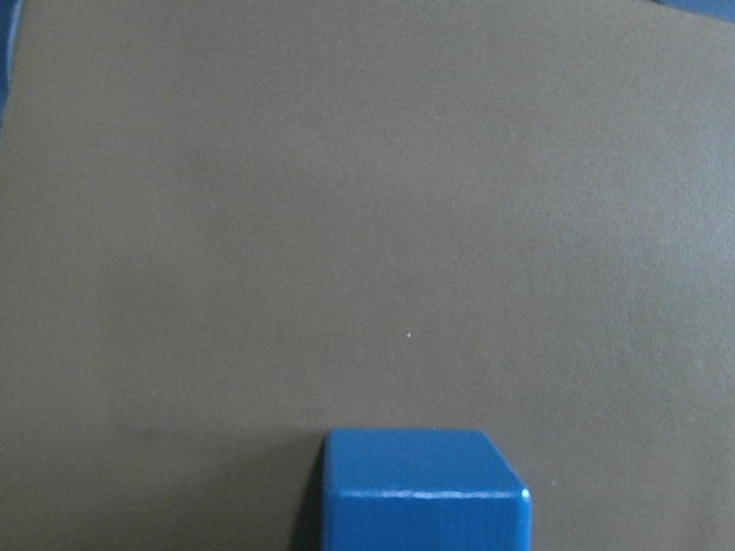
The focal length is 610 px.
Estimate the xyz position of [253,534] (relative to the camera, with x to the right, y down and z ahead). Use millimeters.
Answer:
(-36, 81, 193)

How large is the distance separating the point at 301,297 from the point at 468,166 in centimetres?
6.6

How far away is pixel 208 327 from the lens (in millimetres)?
189

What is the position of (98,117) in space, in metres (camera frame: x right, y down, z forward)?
(-0.081, -0.048, 0.185)

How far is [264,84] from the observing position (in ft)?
0.613

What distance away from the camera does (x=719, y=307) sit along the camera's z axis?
197mm

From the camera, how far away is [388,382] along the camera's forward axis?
0.193 meters

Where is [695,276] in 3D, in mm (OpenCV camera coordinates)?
(106, 0, 196)

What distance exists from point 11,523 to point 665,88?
0.804ft

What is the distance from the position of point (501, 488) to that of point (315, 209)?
0.095 m

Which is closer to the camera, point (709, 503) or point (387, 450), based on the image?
point (387, 450)

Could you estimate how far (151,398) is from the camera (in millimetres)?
189

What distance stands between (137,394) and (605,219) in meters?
0.156

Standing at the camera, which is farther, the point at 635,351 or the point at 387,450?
the point at 635,351

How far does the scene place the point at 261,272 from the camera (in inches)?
7.46

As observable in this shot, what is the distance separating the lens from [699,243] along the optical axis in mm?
196

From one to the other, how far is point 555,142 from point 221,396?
0.131 m

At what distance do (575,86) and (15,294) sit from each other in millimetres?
184

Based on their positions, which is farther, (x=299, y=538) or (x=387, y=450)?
(x=299, y=538)

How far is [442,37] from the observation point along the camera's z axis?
0.620 feet

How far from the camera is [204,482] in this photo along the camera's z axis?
19.1 centimetres
